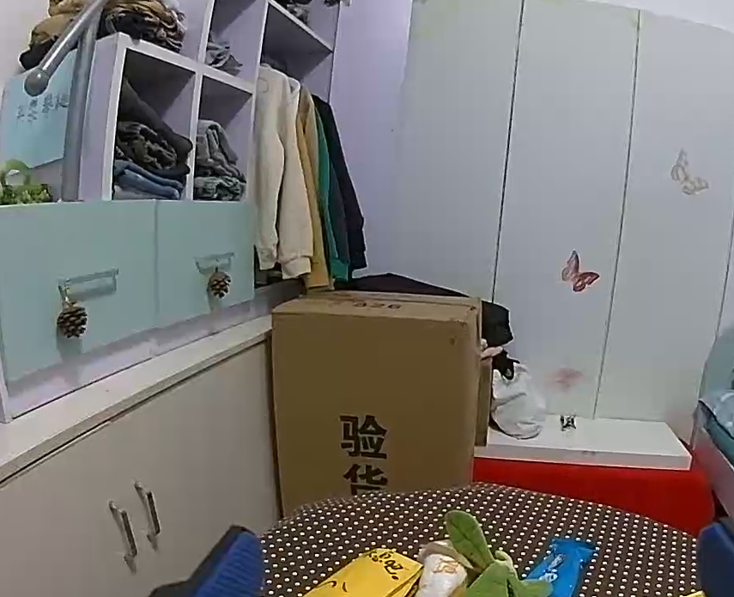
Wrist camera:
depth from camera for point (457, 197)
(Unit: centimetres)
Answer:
The camera is 172.8 centimetres from point (457, 197).
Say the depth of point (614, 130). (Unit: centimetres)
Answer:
Its depth is about 155.8 centimetres.
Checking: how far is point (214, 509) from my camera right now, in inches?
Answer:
38.3 inches or so.
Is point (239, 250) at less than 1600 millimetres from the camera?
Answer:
Yes
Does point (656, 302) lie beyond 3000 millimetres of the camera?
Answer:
No
